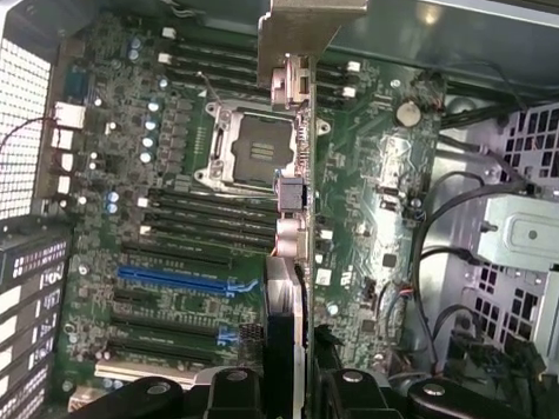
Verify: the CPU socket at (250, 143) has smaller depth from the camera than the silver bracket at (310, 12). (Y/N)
N
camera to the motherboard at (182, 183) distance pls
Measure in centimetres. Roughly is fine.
38
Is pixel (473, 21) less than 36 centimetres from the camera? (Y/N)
Y
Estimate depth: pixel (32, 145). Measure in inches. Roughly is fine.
13
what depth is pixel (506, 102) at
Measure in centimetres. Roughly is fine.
40
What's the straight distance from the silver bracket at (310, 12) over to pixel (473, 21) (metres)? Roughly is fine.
0.18
